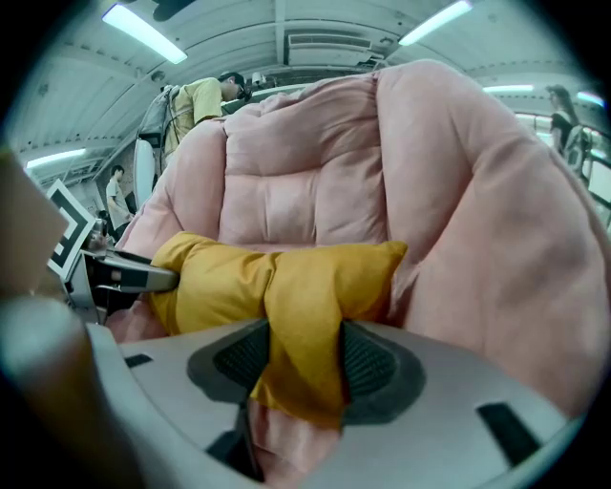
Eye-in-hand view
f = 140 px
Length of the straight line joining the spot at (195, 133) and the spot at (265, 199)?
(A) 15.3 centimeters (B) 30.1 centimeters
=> B
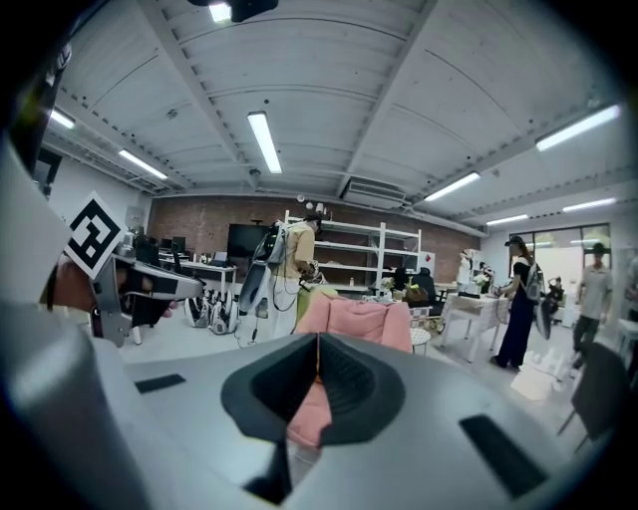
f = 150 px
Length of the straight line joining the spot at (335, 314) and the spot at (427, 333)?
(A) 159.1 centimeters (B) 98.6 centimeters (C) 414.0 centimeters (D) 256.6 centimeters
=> B
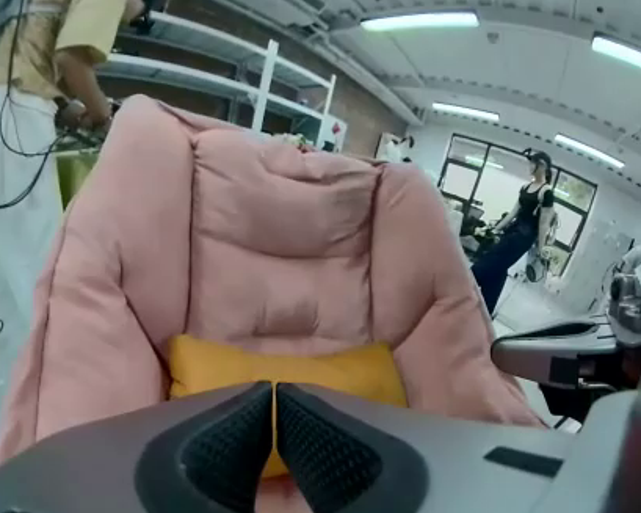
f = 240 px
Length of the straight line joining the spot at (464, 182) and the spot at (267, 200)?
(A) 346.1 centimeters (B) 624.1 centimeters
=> B
